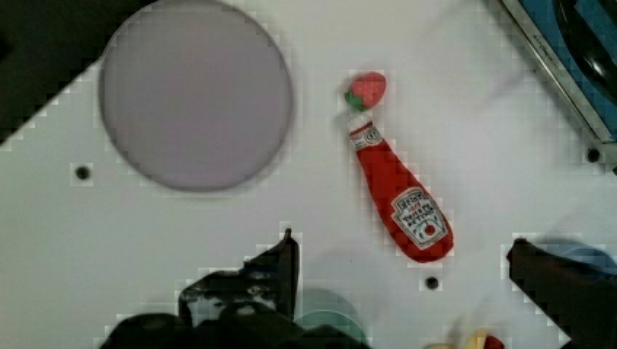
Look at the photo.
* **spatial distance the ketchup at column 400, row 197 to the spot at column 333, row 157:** 9.1cm
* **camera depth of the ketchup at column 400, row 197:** 51.1cm
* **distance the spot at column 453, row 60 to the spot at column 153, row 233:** 41.2cm
